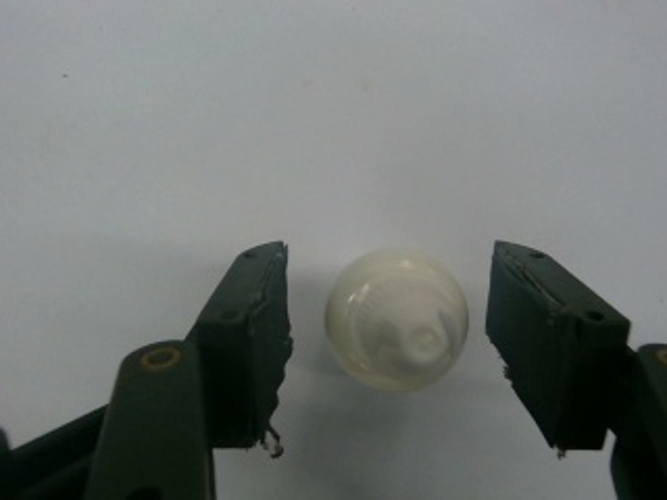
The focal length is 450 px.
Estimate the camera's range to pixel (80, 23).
Looks like 15.3 cm.

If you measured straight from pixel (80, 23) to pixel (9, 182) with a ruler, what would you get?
Roughly 5.8 cm in a straight line.

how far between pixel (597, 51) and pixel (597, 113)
Best guess: 2.1 cm.

